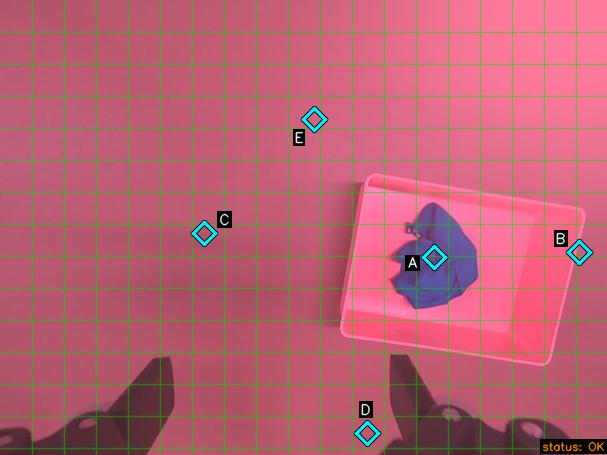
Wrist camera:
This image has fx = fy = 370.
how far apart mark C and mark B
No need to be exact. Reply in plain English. Approximately 65 centimetres.
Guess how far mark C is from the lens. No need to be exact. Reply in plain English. Roughly 63 centimetres.
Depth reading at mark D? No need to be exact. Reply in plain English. About 67 centimetres from the camera.
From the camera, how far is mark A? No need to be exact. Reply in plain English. 60 centimetres, roughly.
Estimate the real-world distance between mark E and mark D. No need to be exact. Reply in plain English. The distance is about 57 centimetres.
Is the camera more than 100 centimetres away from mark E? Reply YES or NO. NO
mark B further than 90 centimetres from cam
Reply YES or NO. NO
